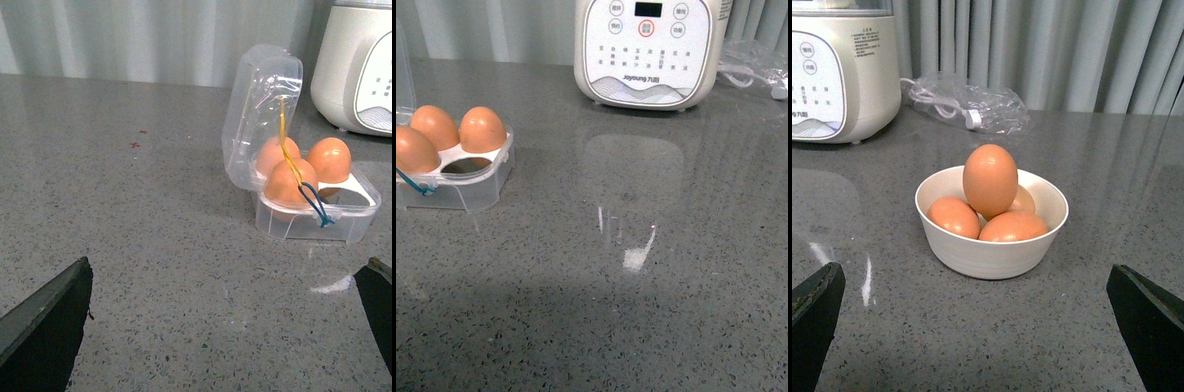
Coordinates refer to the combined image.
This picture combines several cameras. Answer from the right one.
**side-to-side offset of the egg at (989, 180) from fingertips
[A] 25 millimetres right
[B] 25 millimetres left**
A

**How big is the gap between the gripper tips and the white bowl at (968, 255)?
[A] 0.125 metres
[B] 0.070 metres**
A

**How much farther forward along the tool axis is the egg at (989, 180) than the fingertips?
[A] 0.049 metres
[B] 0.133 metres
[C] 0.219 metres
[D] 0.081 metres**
B

